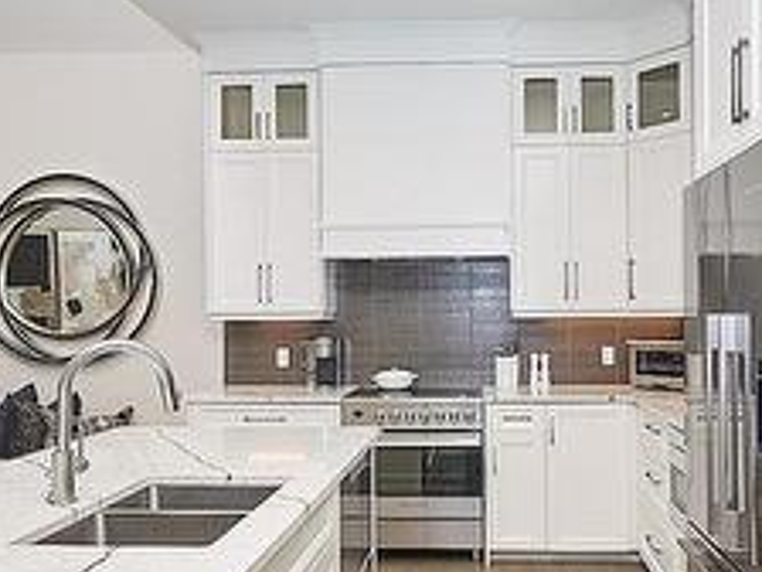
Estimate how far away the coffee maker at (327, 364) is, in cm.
487.9
